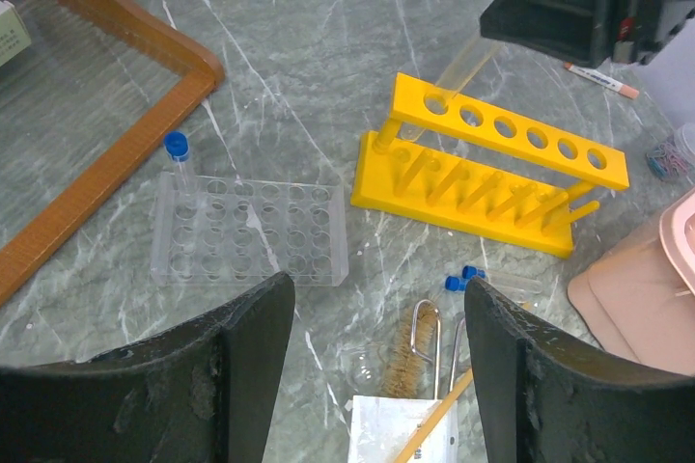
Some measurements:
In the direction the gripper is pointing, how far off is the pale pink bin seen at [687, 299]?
7.4 cm
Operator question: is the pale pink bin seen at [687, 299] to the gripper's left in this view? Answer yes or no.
no
